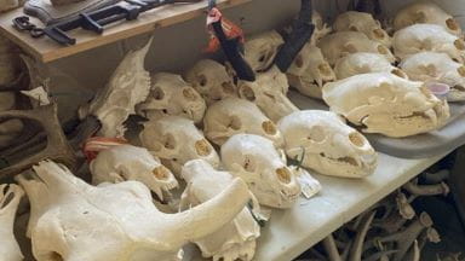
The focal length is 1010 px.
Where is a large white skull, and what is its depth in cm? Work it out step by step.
Position in the image: (386, 104)
Opposite edges: (323, 92), (448, 116)
Apparent size = √((448 - 323)² + (116 - 92)²) = 127 px
Physical size ≈ 33.0 cm
Distance from the camera = focal length · physical size / apparent size = 1010 · 33.0 / 127 = 262.4 cm
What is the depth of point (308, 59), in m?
2.832
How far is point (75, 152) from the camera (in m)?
2.450
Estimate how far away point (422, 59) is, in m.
2.824
